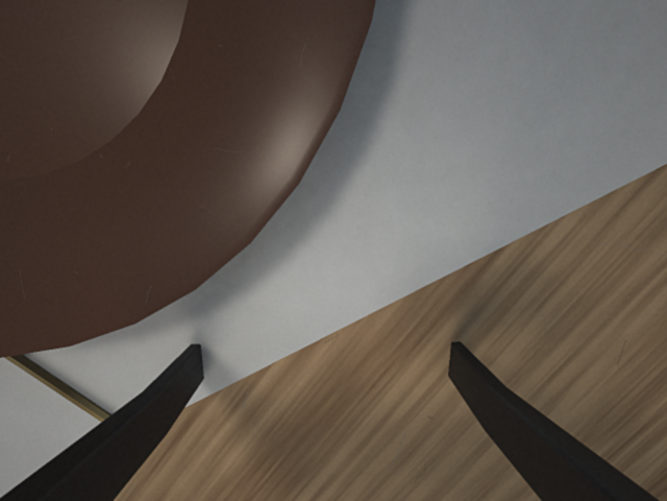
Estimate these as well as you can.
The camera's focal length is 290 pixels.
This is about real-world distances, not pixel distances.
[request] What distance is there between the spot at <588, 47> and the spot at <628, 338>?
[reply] 10.9 cm
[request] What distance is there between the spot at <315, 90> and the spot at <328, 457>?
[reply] 14.0 cm
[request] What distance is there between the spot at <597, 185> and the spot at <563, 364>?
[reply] 7.1 cm
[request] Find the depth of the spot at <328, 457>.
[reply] 12.5 cm
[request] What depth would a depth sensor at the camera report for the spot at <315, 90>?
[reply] 7.6 cm
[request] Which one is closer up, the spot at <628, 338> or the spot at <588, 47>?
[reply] the spot at <588, 47>
